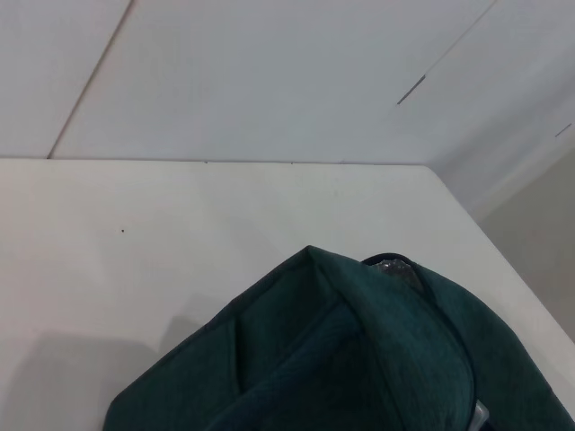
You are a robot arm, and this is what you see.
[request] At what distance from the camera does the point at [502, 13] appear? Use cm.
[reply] 56.1 cm
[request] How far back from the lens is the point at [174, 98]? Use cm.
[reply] 42.1 cm
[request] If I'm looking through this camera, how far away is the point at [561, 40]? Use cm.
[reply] 70.8 cm
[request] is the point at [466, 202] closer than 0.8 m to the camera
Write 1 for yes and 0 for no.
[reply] 0
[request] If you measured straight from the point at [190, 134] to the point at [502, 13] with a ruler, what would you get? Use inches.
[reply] 13.5 in
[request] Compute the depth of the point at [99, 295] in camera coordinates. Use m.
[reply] 0.356 m
